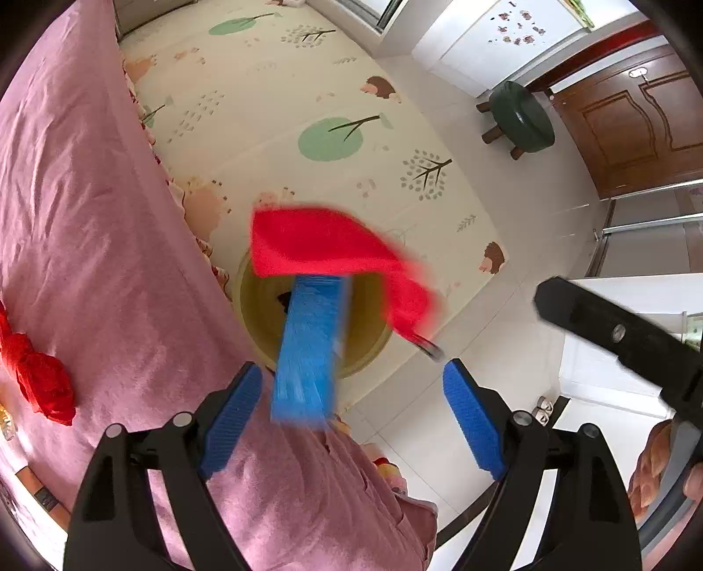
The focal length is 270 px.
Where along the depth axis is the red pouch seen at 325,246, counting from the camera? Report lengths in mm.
about 190 mm
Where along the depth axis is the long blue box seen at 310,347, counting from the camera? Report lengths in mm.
about 216 mm
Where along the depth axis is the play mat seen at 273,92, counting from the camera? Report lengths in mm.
about 663 mm
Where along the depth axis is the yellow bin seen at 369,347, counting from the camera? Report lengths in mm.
about 475 mm
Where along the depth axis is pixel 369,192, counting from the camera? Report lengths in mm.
about 758 mm
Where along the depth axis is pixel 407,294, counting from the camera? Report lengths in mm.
about 191 mm
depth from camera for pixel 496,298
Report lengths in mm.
about 925 mm
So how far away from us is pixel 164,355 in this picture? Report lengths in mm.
about 159 mm
